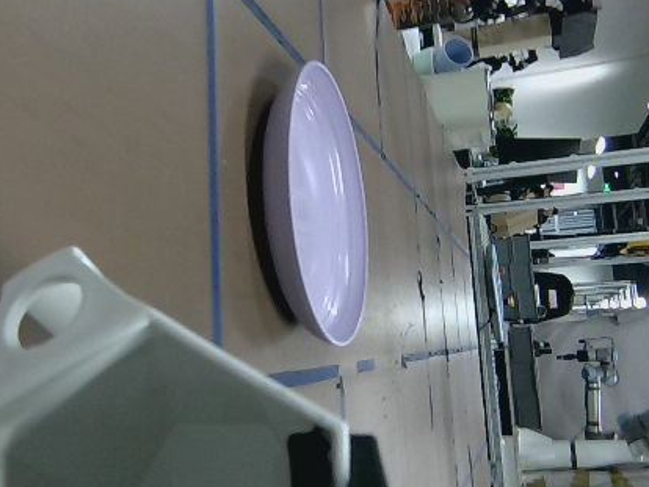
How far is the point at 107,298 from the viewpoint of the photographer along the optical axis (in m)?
0.189

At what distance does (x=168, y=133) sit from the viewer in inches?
13.13

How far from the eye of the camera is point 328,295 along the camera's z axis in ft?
1.796

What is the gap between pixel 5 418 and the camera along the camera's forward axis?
0.553 ft

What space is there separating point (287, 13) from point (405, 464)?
0.520 m

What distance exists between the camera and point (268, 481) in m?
0.174

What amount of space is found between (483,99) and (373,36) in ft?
2.679

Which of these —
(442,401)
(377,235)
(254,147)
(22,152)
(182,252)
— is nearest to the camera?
(22,152)

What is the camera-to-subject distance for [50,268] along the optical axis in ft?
0.637

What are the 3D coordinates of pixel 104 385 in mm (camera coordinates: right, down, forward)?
(-55, 36, 181)

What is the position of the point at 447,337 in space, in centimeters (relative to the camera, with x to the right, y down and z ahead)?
(21.6, 16.5, 130.4)

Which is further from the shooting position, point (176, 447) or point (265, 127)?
point (265, 127)

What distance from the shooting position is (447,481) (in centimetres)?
113.1

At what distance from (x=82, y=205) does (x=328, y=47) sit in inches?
16.88

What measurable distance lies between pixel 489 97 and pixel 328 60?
41.76 inches

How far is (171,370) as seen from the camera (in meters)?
0.183

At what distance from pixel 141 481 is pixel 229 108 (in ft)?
0.866

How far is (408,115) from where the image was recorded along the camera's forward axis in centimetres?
109.7

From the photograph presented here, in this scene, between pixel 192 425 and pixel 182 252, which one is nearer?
pixel 192 425

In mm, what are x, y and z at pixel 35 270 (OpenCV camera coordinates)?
(-78, 7, 193)

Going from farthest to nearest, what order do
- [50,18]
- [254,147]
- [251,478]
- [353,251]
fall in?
1. [353,251]
2. [254,147]
3. [50,18]
4. [251,478]

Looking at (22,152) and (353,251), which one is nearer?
(22,152)

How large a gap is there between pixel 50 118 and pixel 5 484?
0.130 meters
